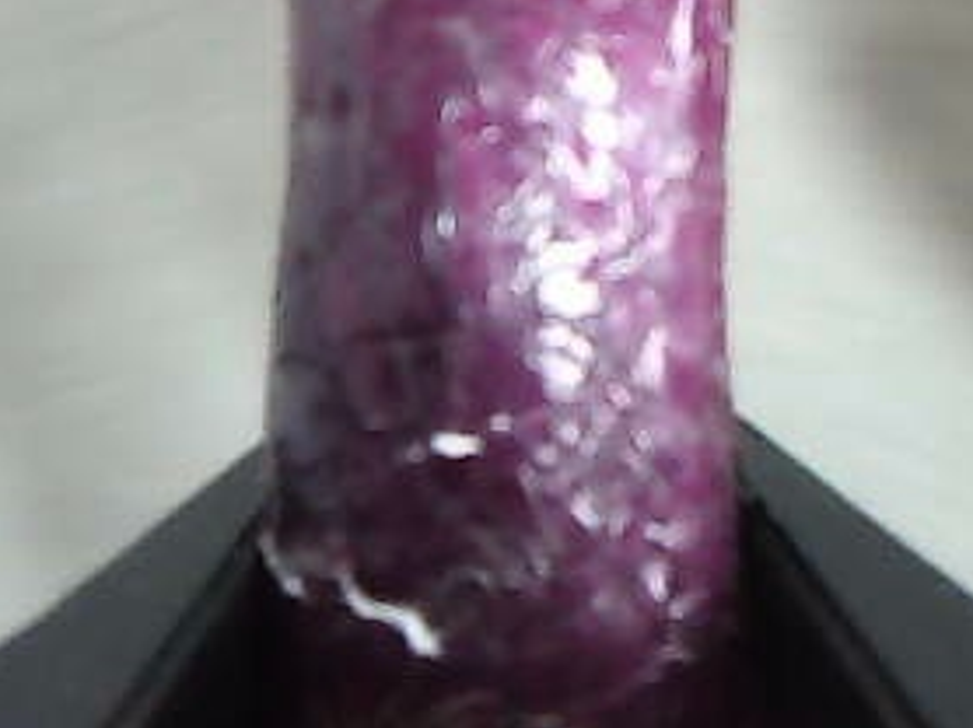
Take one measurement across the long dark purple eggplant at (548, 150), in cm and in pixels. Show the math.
Physical size ≈ 2.7 cm
Edge pixels: (292, 155), (719, 148)
Apparent size = √((719 - 292)² + (155 - 148)²) = 427 px
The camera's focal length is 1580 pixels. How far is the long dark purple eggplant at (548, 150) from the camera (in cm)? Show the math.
Depth = focal length × physical size / apparent size = 1580 × 2.7 / 427 = 10.0 cm
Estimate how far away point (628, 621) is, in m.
0.094
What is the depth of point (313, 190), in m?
0.098
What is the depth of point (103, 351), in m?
0.363
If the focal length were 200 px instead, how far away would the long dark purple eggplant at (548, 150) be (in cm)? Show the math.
Depth = focal length × physical size / apparent size = 200 × 2.7 / 427 = 1.3 cm
